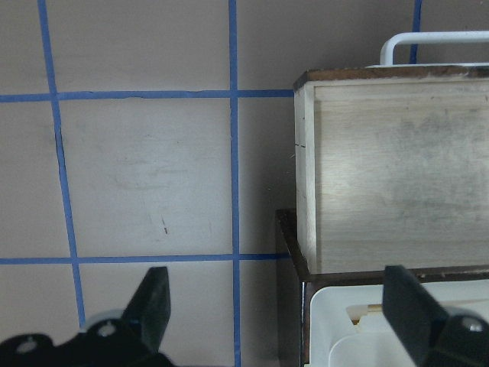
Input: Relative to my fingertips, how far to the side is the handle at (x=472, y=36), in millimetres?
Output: 221 mm right
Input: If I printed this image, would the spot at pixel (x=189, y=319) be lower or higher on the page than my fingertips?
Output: lower
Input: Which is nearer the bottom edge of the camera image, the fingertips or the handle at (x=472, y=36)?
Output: the fingertips
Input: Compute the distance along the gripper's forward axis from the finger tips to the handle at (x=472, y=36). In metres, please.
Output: 0.264 m
